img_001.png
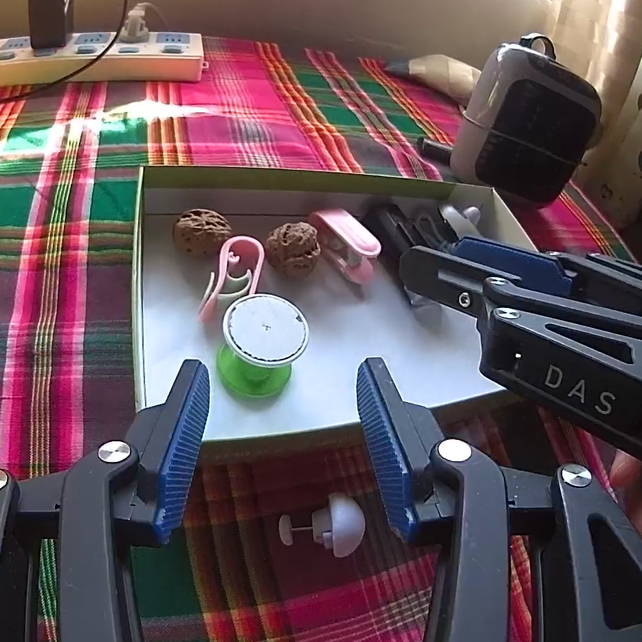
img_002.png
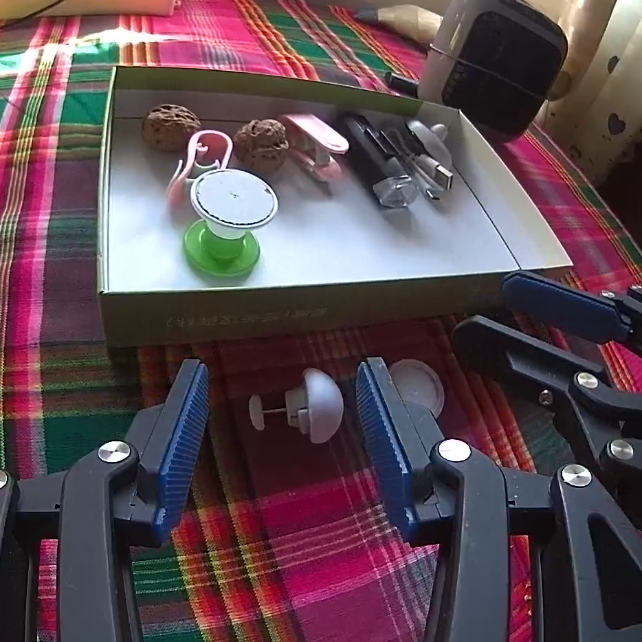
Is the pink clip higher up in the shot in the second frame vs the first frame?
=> yes
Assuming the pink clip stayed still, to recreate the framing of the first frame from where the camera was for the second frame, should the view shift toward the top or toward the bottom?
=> toward the top
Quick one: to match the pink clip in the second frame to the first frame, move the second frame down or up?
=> down
